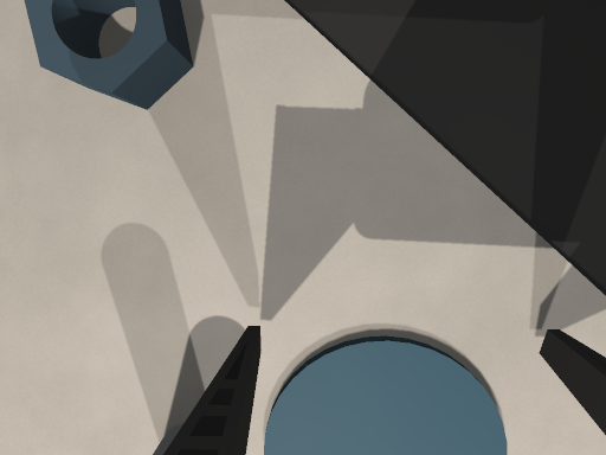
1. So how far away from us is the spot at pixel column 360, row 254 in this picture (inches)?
~4.6 in
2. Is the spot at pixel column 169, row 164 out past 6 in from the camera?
nope
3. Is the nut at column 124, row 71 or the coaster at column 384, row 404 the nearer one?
the nut
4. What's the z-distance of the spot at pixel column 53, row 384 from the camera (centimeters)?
~12.9 cm
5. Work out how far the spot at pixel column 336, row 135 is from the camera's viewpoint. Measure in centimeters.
~11.4 cm
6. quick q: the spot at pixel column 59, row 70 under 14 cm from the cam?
yep
